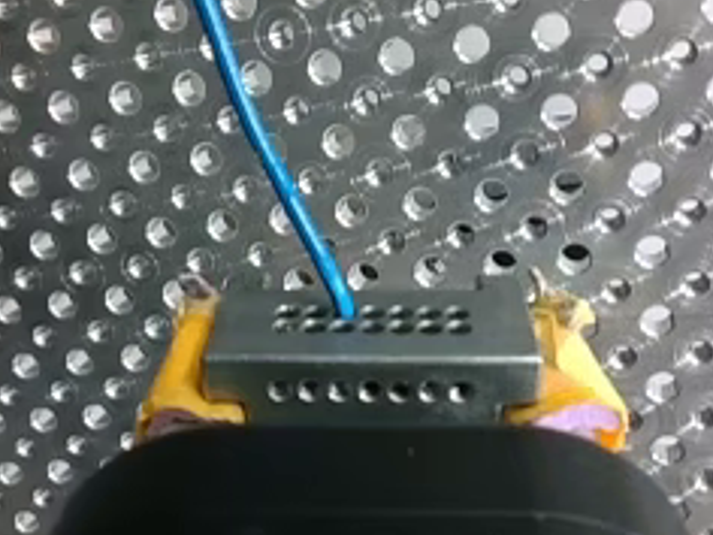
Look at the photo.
Please give distance of the connector at <370, 352> from the surface at <131, 430>. about 21.5 cm
Please give distance of the surface at <584, 463> from the surface at <527, 506>. about 0.9 cm
Please give distance of the surface at <40, 167> from the surface at <255, 37>. about 8.0 cm
Please give distance of the surface at <512, 68> from the surface at <89, 110>. about 12.3 cm
Say the depth of the connector at <370, 352>. about 10.8 cm
Camera distance of the surface at <584, 463>? about 8.3 cm
Estimate depth: the surface at <255, 37>. about 24.9 cm
